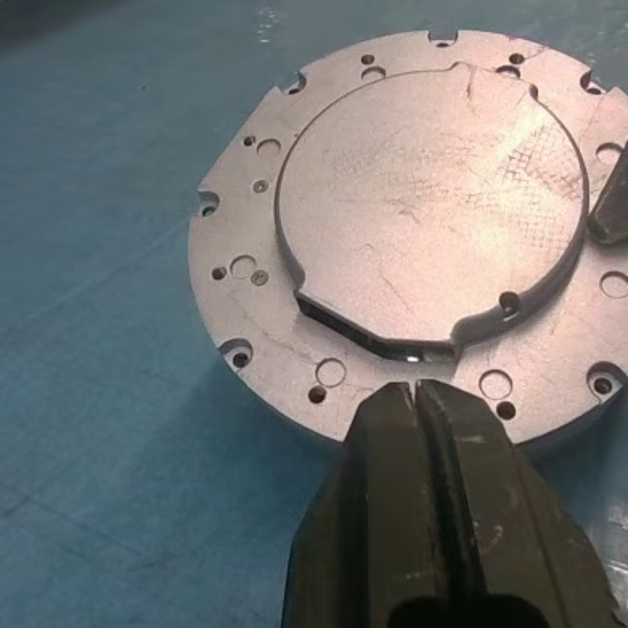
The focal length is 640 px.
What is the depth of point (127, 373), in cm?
16.0
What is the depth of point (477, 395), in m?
0.103
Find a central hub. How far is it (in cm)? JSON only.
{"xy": [432, 199], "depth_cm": 11.5}
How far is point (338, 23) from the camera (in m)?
0.347
